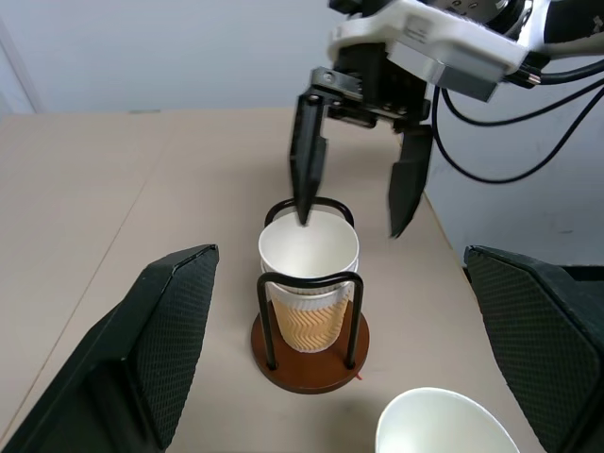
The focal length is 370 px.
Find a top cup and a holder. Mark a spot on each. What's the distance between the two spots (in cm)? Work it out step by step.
Top cup: pixel (310, 249), depth ≈ 29.2 cm
Holder: pixel (310, 354), depth ≈ 31.3 cm
Offset in the image plane ≈ 9.0 cm
Depth offset = 31.3 - 29.2 = 2.1 cm
Total distance = sqrt(offset in the image plane^2 + depth offset^2) = sqrt(9.0^2 + 2.1^2) = 9.2 cm
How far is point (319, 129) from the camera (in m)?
0.215
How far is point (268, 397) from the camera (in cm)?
29.5
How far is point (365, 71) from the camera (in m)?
0.202
